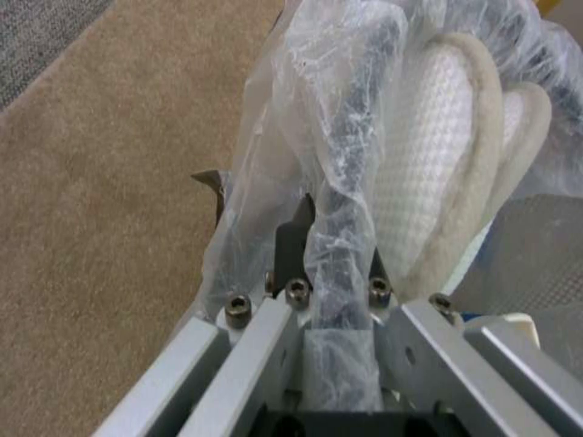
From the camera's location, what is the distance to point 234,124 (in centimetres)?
45.4

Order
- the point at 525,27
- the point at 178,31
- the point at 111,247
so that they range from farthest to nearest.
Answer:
1. the point at 178,31
2. the point at 111,247
3. the point at 525,27

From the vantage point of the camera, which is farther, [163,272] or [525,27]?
[163,272]

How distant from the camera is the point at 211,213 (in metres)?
0.404

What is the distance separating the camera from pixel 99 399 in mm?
303

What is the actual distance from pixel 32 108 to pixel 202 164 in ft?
0.649

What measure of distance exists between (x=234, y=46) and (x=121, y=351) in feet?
1.234

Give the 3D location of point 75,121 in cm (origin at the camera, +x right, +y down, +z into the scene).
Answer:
(-26.6, -9.0, 36.4)

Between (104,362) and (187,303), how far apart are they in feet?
0.313

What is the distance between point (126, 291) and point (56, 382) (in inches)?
3.43

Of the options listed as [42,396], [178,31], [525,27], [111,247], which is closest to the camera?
[525,27]

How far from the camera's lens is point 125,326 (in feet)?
1.077

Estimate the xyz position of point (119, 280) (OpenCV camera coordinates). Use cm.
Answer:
(-19.5, 5.2, 33.7)

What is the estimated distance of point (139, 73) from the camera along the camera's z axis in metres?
0.415

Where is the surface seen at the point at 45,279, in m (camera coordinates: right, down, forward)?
(-0.258, 0.048, 0.309)

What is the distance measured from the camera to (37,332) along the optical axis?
29.6 centimetres

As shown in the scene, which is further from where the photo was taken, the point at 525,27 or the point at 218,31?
the point at 218,31

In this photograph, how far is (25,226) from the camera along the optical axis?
31.5cm

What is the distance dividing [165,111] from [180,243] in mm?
146

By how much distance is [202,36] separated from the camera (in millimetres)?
472

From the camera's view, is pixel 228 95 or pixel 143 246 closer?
pixel 143 246

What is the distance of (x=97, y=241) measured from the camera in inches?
13.33

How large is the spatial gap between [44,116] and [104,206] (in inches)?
4.22
